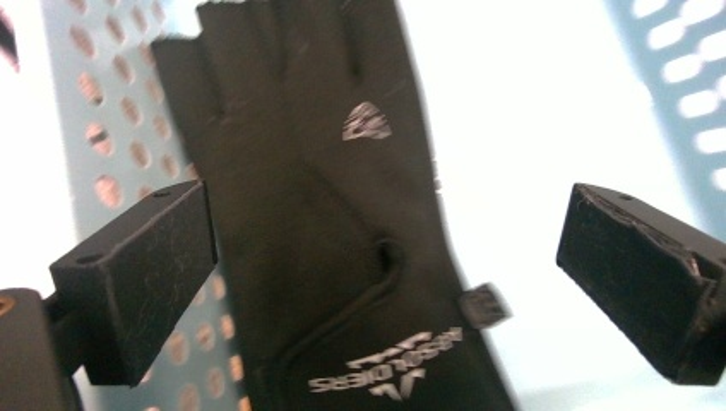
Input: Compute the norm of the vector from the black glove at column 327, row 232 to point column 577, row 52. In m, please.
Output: 0.138 m.
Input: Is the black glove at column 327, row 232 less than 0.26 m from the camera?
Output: Yes.
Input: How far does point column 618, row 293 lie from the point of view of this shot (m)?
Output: 0.068 m.
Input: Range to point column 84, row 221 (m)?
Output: 0.088 m.
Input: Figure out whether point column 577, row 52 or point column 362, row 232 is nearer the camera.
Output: Point column 362, row 232.
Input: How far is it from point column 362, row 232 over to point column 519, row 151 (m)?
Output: 0.082 m.
